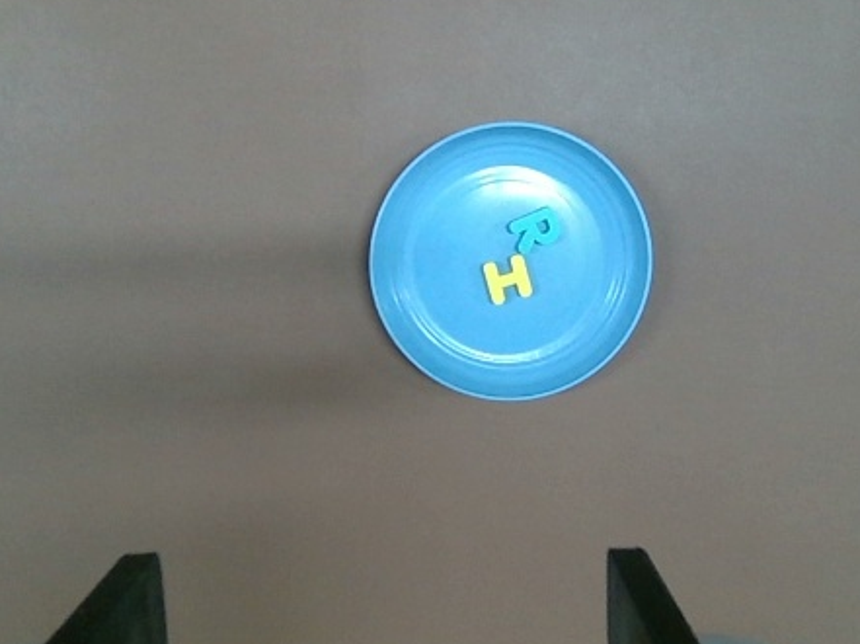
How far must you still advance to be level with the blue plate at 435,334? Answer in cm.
38.9
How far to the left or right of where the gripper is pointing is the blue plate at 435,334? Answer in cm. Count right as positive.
1.4
